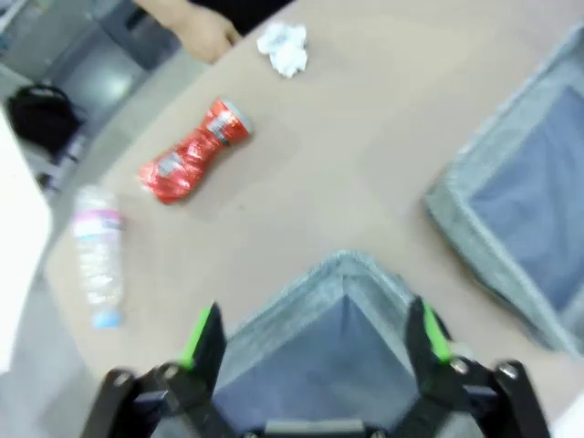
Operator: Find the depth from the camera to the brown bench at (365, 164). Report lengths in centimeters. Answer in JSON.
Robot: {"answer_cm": 31.4}
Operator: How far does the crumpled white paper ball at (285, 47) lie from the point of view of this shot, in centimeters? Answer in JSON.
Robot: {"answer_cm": 31.6}
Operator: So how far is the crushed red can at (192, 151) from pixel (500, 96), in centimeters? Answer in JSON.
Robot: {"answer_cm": 32.8}
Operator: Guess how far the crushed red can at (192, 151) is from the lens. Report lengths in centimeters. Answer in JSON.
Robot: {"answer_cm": 31.5}
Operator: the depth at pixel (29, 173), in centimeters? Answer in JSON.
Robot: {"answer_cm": 66.2}
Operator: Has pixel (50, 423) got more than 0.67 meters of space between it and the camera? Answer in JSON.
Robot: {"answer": true}
